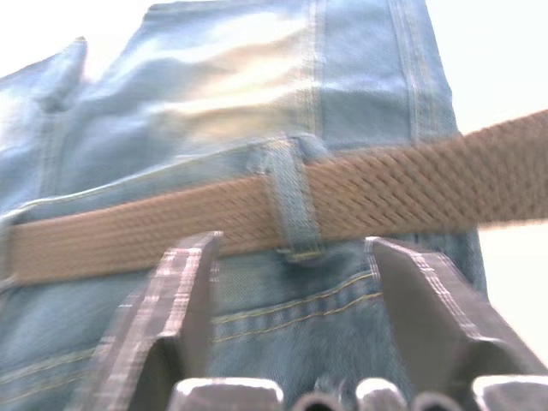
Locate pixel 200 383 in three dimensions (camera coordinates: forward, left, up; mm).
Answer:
(50, 11, -27)

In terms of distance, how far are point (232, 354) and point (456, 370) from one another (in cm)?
8.6

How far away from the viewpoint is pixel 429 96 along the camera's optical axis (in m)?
0.196

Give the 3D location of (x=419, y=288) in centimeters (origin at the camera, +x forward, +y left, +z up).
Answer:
(7.1, -3.1, -1.8)

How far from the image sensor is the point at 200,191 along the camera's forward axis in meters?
0.152

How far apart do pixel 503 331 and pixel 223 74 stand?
9.65 inches

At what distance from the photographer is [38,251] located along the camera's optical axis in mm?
191

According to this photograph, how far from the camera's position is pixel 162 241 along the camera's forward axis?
142 mm

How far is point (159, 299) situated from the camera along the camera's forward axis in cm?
6.3

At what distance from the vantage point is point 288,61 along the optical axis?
0.803 feet

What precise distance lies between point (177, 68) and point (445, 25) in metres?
0.202

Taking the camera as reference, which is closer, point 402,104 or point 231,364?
point 231,364

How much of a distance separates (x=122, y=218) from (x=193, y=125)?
0.100 m

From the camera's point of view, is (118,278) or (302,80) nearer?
(118,278)

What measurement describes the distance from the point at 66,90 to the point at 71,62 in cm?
5.2

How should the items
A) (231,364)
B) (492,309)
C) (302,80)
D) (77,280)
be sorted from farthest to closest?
1. (302,80)
2. (77,280)
3. (231,364)
4. (492,309)

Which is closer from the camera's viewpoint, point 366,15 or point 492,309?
point 492,309

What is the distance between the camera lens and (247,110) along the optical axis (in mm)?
225

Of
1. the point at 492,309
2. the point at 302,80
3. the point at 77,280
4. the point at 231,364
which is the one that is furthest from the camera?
the point at 302,80

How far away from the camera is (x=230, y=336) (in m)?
0.136

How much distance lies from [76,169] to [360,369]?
0.718 feet

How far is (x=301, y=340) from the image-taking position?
121 mm

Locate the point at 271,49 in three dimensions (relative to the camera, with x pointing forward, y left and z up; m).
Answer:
(0.259, 0.004, 0.119)
